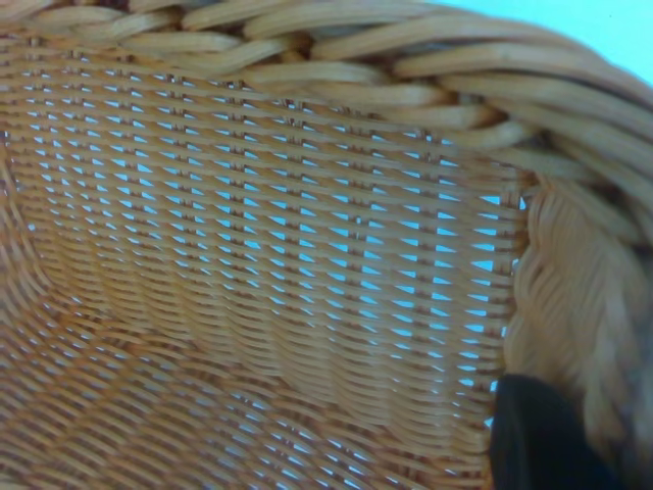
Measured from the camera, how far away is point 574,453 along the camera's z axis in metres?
0.094

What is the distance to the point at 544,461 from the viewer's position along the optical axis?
0.302ft

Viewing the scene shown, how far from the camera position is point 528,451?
0.314ft

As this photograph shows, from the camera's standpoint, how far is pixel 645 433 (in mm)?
106

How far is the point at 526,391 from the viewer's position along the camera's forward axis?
114 mm

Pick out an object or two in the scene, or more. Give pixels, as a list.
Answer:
- brown basket (256, 256)

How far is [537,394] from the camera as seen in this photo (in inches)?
4.42

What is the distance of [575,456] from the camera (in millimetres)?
93
